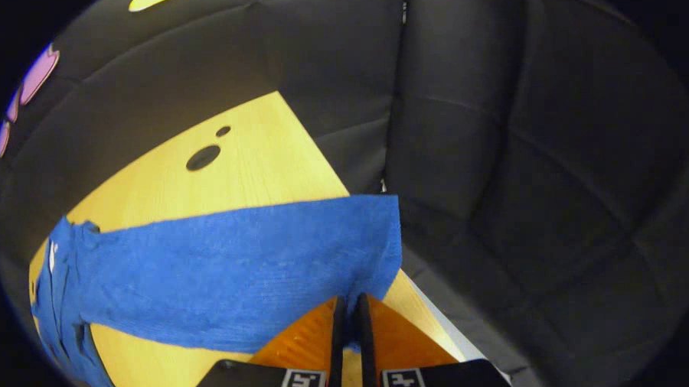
pixel of the table: (256, 158)
point (232, 172)/point (245, 268) closer to camera: Point (245, 268).
